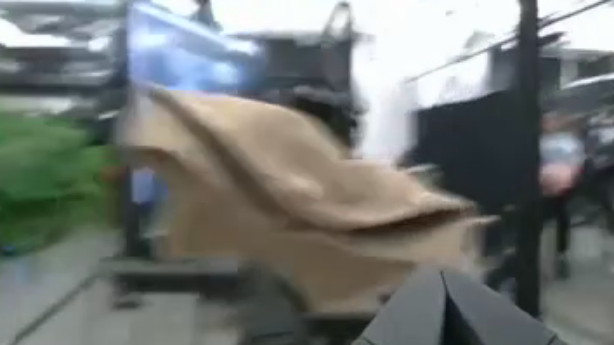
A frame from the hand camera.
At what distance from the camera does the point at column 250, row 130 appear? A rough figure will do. roughly 32 cm
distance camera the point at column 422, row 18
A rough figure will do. roughly 384 cm
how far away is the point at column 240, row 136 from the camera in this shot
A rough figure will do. roughly 32 cm
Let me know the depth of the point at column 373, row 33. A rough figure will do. roughly 391 cm
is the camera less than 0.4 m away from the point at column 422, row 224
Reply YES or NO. YES
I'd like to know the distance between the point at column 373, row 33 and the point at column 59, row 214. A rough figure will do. roughly 351 cm
